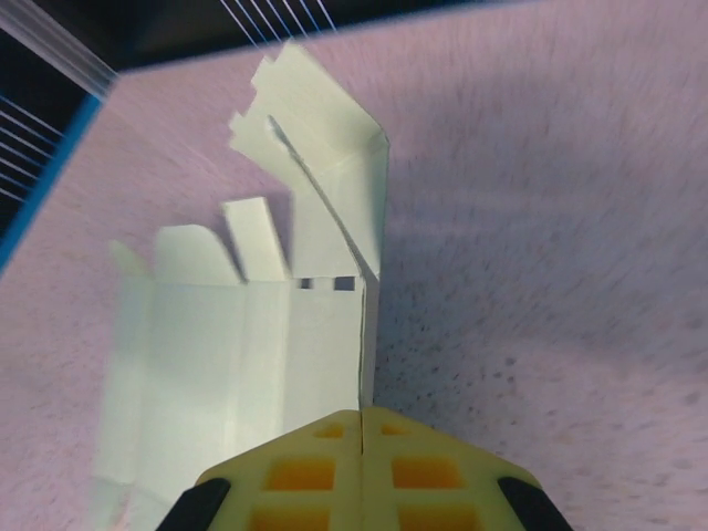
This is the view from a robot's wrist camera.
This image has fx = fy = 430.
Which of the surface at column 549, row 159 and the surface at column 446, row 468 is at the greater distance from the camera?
The surface at column 549, row 159.

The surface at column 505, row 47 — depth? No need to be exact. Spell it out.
Two hundred ninety-six millimetres.

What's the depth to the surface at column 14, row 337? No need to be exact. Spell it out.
Four hundred fifty-one millimetres.

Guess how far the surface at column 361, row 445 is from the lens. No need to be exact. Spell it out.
Seventy-three millimetres.

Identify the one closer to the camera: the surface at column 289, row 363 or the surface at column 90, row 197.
The surface at column 289, row 363.

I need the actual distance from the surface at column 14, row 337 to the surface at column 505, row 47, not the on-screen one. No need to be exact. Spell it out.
Five hundred thirty-seven millimetres.

